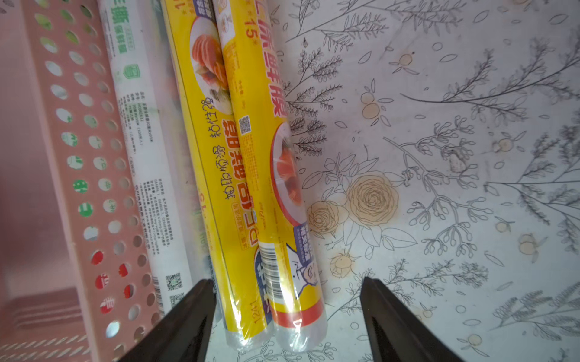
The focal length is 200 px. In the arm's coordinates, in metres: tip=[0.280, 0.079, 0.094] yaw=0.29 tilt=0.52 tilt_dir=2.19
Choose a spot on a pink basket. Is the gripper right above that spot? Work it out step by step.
Pink basket: pixel (73, 181)
Going straight down, the gripper lands at: (299, 259)
Error right in the picture ≈ -0.135 m
Error up in the picture ≈ 0.048 m
Picture right, in the arm's axes = (cos(yaw), sin(yaw)) = (cos(0.29), sin(0.29)) = (0.958, 0.286)
Picture up, in the arm's axes = (-sin(yaw), cos(yaw)) = (-0.286, 0.958)
Move = error right × picture right + error up × picture up = -0.135 × (0.958, 0.286) + 0.048 × (-0.286, 0.958) = (-0.143, 0.007) m
Target = tip + move = (0.280, 0.079) + (-0.143, 0.007) = (0.137, 0.086) m
Length of the move = √((-0.143)² + 0.007²) = 0.143 m
Lined up (within 0.02 m)? 0.143 ≥ 0.02, so no
